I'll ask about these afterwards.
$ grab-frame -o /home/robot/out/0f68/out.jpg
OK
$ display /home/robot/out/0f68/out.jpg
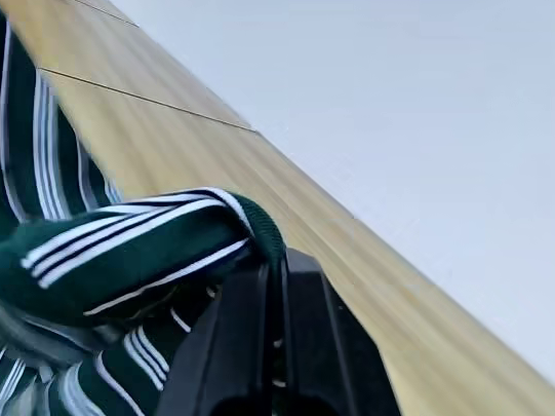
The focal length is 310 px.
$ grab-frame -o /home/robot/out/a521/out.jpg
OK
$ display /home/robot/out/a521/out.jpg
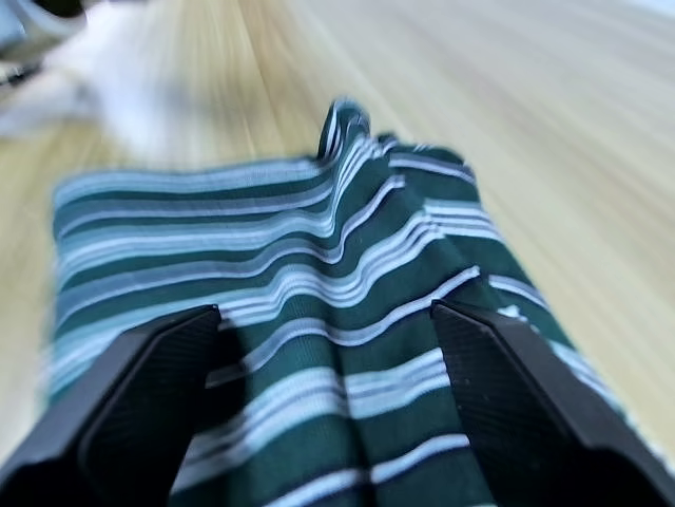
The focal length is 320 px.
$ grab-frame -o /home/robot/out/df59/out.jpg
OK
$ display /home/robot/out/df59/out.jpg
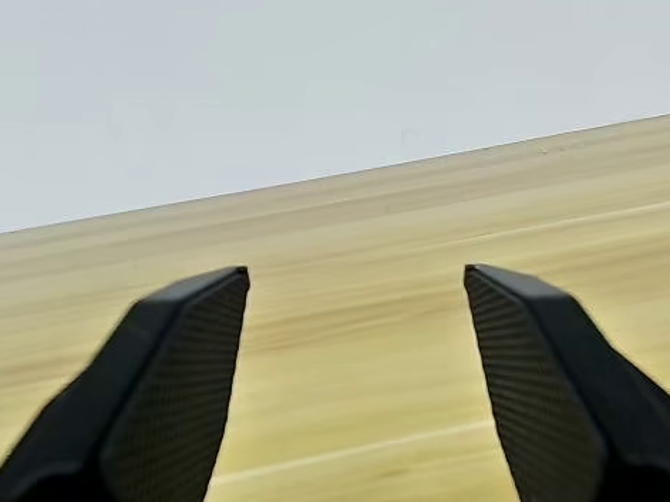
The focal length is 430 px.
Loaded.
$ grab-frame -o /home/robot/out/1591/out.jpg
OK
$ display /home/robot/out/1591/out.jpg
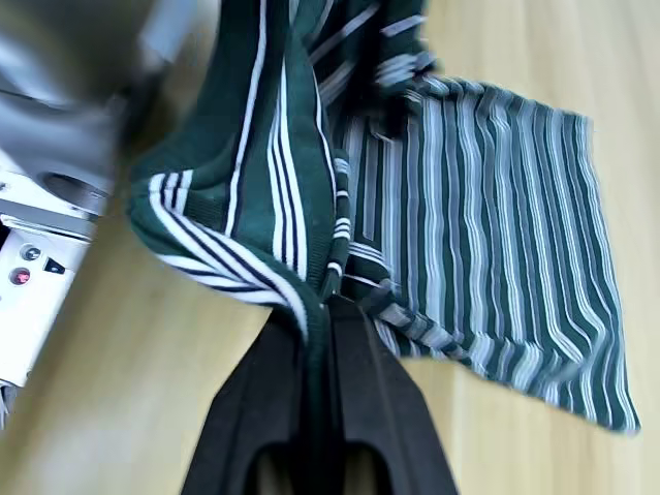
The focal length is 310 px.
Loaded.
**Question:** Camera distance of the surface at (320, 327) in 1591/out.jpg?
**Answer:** 0.071 m

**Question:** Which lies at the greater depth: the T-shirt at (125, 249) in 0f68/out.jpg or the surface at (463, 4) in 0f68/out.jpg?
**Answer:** the surface at (463, 4) in 0f68/out.jpg

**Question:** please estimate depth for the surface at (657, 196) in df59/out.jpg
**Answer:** 0.367 m

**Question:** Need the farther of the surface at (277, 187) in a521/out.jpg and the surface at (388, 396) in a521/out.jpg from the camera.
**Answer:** the surface at (277, 187) in a521/out.jpg

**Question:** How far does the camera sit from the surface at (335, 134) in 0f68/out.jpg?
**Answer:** 0.721 m

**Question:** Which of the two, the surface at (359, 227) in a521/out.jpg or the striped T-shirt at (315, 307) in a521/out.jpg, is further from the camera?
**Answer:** the surface at (359, 227) in a521/out.jpg

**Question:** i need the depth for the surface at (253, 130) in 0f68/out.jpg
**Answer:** 0.903 m

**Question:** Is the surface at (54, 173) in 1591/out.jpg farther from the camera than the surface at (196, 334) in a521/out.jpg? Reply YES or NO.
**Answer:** YES

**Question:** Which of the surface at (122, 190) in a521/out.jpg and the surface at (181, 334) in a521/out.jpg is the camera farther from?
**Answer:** the surface at (122, 190) in a521/out.jpg

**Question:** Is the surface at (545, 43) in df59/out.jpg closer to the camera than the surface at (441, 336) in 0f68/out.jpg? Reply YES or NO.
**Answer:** NO

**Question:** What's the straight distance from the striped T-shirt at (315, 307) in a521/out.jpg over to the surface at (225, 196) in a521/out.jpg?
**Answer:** 0.078 m

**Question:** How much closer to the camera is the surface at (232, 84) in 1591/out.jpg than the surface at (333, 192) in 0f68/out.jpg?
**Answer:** 0.607 m

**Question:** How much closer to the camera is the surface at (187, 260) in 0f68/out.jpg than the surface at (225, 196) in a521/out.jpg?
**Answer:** 0.060 m

